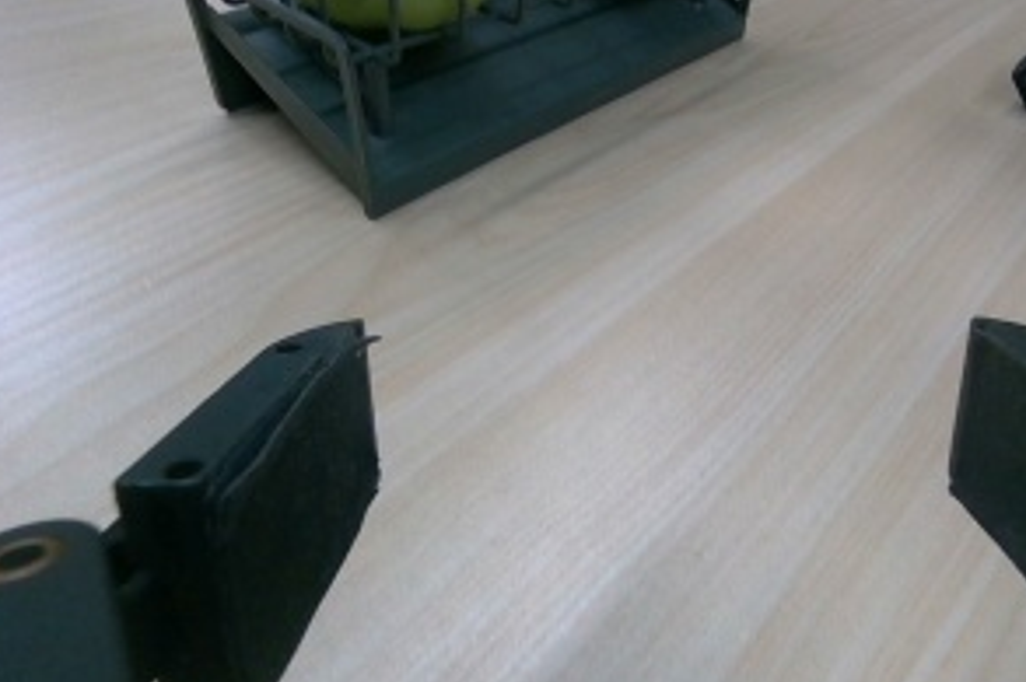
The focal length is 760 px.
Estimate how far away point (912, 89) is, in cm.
36.6
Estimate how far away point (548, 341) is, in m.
0.22
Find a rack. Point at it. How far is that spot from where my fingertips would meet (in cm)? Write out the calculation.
Where the fingertips would meet: pixel (670, 355), depth ~ 11.4 cm
Rack: pixel (411, 96), depth ~ 26.9 cm
Forward = object depth - fingertip depth = 26.9 - 11.4 = 15.5 cm
Right of the fingertips ~ -7.8 cm
Down from the fingertips ~ -8.1 cm
Distance = sqrt(forward**2 + right**2 + down**2) = sqrt(15.5**2 + (-7.8)**2 + (-8.1)**2) = 19.1 cm
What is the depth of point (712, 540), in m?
0.17
